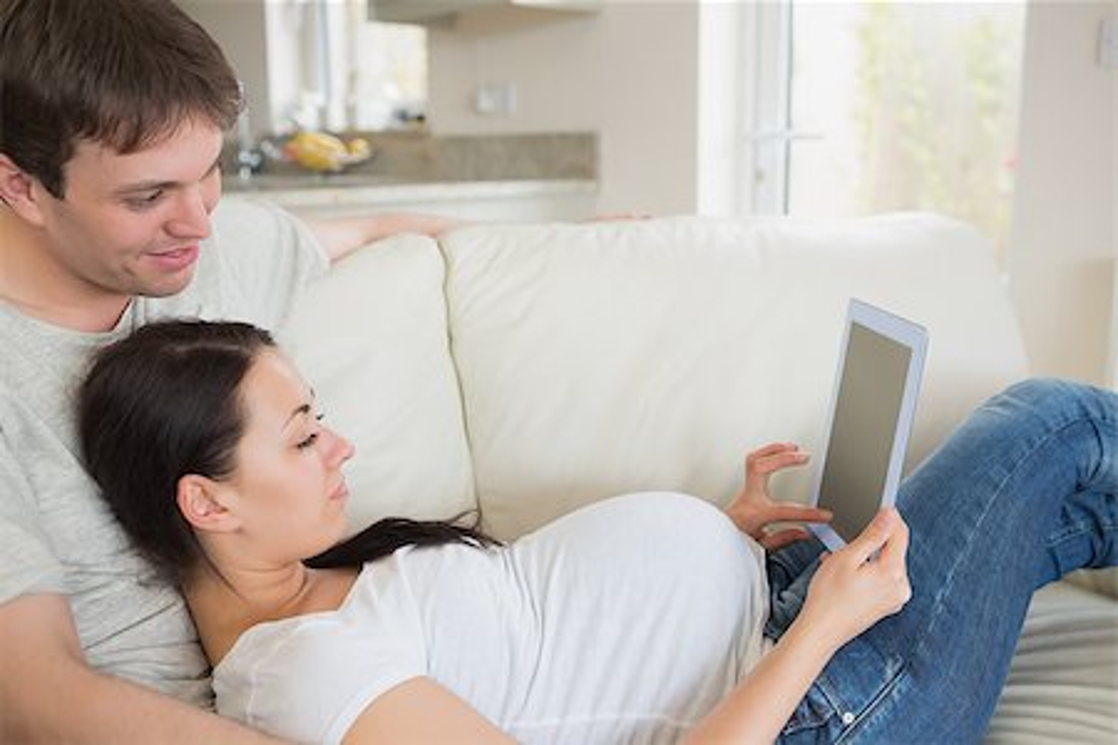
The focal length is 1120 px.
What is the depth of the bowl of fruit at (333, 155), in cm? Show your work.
Endpoints: (282, 145), (369, 159)
Real size ≈ 29.8 cm
Size in the image = √((369 − 282)² + (159 − 145)²) = 88 px
Depth = focal length × real size / size in the image = 1120 × 29.8 / 88 = 379.3 cm
